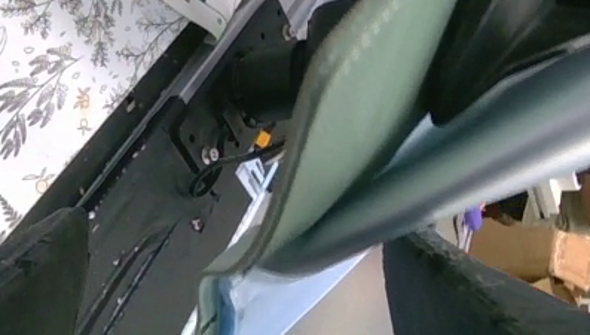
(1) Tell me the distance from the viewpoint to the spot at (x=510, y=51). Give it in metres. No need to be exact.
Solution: 0.15 m.
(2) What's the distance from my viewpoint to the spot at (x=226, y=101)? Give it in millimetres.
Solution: 512 mm.
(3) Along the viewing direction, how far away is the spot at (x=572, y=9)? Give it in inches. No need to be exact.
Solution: 7 in.
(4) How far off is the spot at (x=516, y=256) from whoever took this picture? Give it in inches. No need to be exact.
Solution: 122 in.
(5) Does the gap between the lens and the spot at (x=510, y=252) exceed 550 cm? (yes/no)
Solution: No.
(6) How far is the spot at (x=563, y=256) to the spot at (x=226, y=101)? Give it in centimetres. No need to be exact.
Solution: 286 cm.
